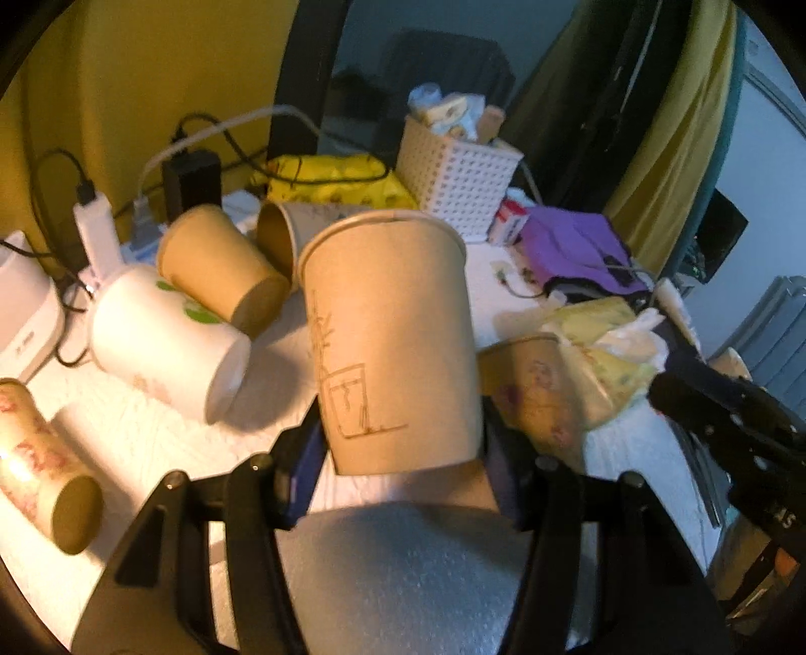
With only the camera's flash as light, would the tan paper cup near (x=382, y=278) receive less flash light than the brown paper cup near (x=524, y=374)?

no

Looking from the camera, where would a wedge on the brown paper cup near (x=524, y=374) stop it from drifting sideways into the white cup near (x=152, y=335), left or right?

left

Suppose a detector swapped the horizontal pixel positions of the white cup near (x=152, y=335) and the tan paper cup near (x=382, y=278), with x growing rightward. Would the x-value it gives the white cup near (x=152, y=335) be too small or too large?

too large

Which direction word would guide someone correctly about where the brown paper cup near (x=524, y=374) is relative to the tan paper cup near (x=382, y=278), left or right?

right

